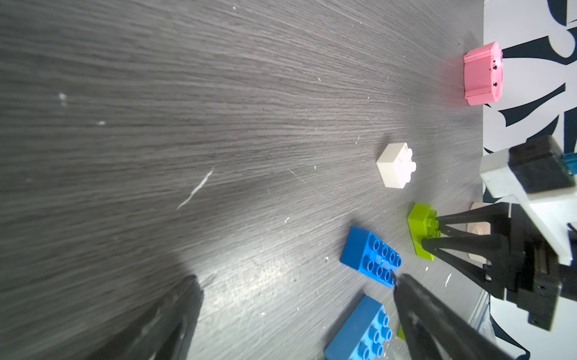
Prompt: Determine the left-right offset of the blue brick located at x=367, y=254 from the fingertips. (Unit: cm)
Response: right by 5.9

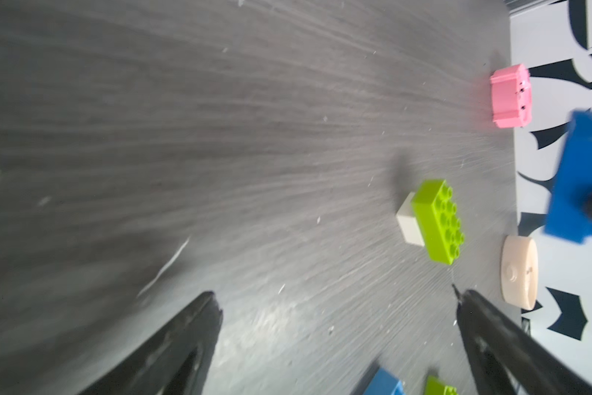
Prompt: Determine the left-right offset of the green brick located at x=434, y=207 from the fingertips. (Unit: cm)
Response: right by 7.7

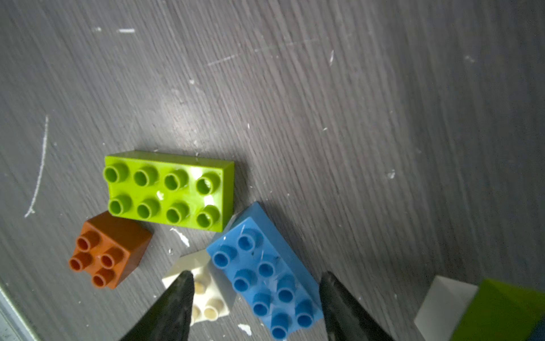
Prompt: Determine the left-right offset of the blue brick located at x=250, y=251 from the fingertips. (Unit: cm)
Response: left by 1.3

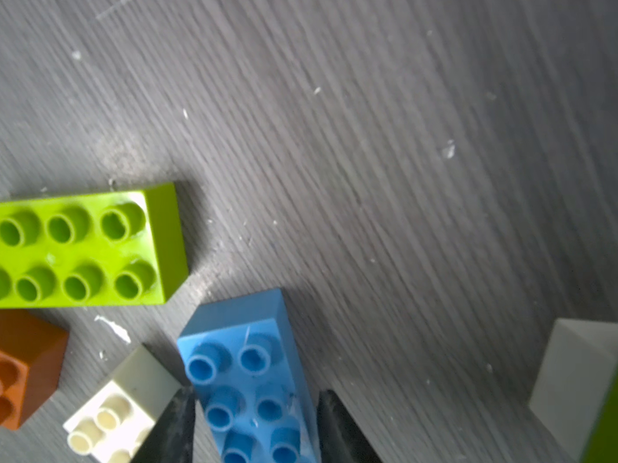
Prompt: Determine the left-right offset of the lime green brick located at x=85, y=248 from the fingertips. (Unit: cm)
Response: left by 5.7

